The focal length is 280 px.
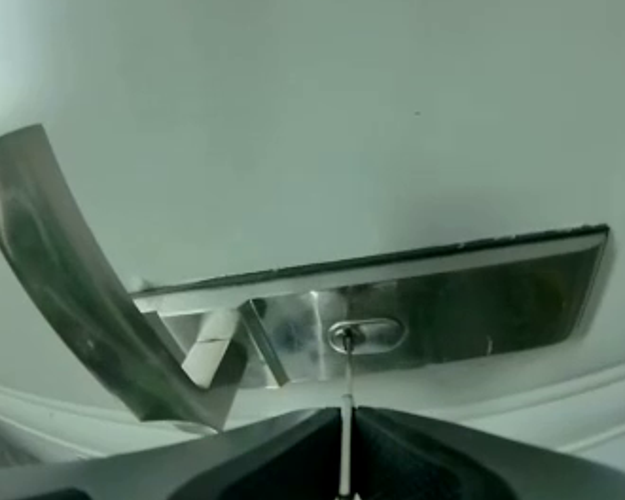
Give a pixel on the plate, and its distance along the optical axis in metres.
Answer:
(482, 296), 0.112 metres

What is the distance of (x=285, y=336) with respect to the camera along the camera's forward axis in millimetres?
134

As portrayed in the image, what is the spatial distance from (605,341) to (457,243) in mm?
145

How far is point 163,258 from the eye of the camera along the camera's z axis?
13.1 cm

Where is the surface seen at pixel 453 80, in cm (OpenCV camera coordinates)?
(4.5, -5.7, 8.1)

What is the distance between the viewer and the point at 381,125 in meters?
0.09

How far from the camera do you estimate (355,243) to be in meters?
0.12

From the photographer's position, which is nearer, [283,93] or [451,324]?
[283,93]

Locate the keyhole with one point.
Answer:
[353,336]

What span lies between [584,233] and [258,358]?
0.561 feet

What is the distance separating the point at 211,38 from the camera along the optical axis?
84 millimetres

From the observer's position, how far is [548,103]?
0.252 ft

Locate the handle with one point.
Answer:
(69,285)

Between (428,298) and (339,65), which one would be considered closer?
(339,65)

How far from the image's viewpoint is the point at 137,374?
87 mm

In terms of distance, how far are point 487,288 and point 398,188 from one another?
6.0 cm

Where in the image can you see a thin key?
[345,423]

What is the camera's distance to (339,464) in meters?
0.09

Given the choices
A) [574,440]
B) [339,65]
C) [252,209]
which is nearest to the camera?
[339,65]

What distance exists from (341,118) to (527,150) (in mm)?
70

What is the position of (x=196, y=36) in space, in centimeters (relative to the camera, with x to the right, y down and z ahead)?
(-4.1, -7.2, 8.4)
